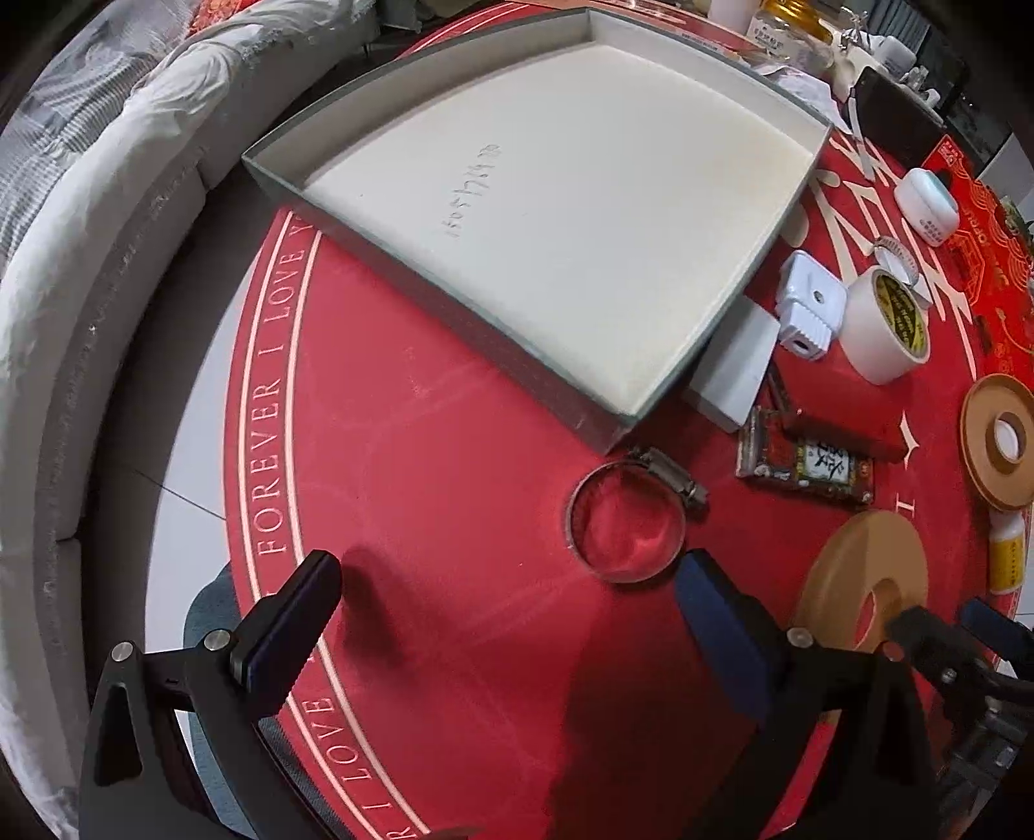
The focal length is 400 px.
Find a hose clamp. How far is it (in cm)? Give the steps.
Location: (625, 517)
Opposite edges: (584, 564), (681, 467)
Size in the image = √((681 - 584)² + (564 - 467)²) = 137 px
Real size ≈ 4.1 cm
Depth = focal length · real size / size in the image = 400 · 4.1 / 137 = 12.0 cm
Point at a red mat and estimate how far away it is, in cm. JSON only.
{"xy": [452, 492], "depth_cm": 11.9}
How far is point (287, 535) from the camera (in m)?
0.118
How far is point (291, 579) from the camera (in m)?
0.089
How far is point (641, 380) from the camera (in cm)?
12.1
